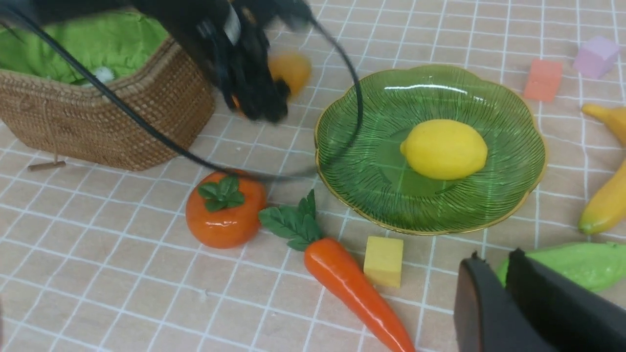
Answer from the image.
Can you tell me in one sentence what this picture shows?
A table covered with a checked cloth holds play-style fruit and vegetables, a few small blocks, a green bowl and a woven basket, with dark gripper parts in view.
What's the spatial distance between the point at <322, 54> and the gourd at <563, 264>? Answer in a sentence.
The distance is about 44.5 centimeters.
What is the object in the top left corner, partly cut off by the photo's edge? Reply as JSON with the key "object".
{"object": "woven basket"}
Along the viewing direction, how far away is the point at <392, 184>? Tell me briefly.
50.8 centimeters or so.
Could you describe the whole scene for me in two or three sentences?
A light cloth with a dark grid pattern is spread with colourful produce, including a carrot with green leaves and a round red-orange item with a leafy top. A green bowl holds a yellow item, and a brown woven basket with a green lining stands to one side. Small pastel blocks lie about, and blurry dark gripper parts reach into the view.
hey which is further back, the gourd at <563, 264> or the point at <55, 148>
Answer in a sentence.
I think the point at <55, 148>.
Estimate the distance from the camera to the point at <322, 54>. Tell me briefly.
67.3 centimeters.
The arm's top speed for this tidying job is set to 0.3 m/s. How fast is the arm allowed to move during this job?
Up to 0.3 m/s
